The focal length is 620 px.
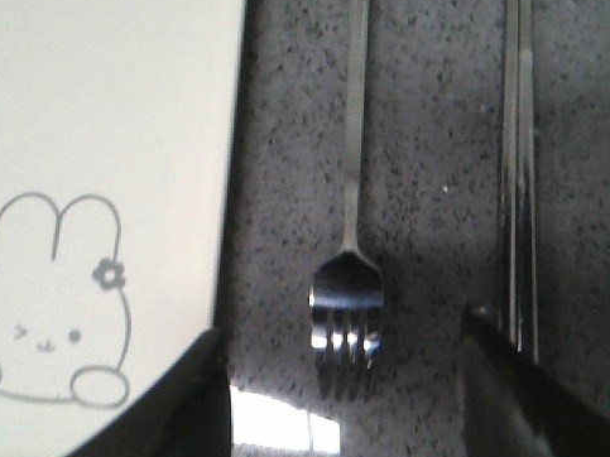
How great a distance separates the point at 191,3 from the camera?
23.4 cm

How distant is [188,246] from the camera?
0.225 metres

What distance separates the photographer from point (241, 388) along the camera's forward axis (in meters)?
0.221

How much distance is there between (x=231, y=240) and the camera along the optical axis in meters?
0.226

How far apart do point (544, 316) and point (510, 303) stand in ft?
0.041

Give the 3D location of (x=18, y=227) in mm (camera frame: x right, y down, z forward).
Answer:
(-103, 0, 232)

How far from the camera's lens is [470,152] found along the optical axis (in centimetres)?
22.1

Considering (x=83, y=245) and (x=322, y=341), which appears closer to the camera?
(x=322, y=341)

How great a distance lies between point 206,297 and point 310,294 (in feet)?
0.118

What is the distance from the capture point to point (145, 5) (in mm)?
236

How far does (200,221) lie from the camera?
225 mm

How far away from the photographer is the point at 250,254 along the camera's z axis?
0.225 m

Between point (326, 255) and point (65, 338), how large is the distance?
3.78 inches

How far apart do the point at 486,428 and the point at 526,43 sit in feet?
0.545

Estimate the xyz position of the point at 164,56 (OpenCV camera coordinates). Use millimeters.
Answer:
(-52, -64, 233)

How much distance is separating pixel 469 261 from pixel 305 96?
0.084 m

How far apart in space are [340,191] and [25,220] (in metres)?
0.114

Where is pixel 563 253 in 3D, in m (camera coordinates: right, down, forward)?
(0.090, 0.009, 0.214)

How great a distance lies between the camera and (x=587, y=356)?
0.690 feet

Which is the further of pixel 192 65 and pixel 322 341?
pixel 192 65
